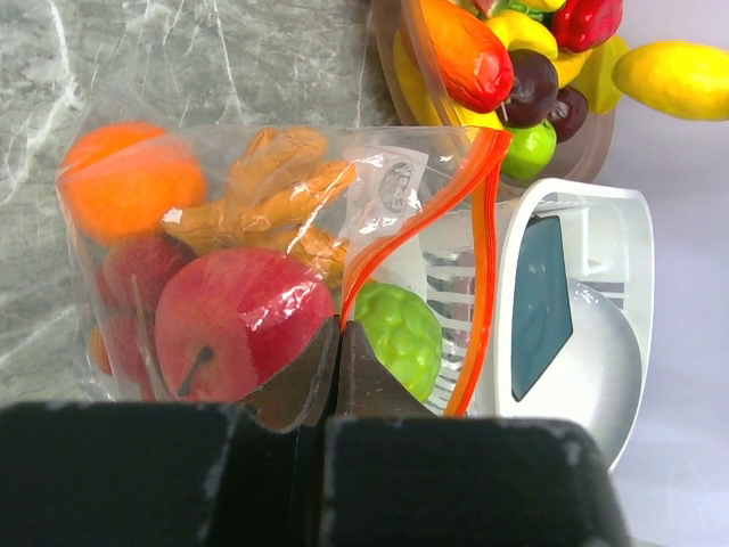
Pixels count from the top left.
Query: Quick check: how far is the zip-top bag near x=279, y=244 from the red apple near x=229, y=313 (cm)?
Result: Approximately 3.8 cm.
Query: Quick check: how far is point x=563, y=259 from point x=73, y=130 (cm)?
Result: Approximately 53.1 cm.
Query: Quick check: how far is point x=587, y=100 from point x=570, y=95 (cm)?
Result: Approximately 3.6 cm.
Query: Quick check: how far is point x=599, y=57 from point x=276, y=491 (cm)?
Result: Approximately 65.2 cm.
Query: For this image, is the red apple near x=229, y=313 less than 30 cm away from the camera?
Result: Yes.
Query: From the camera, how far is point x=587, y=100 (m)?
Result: Approximately 0.570 m.
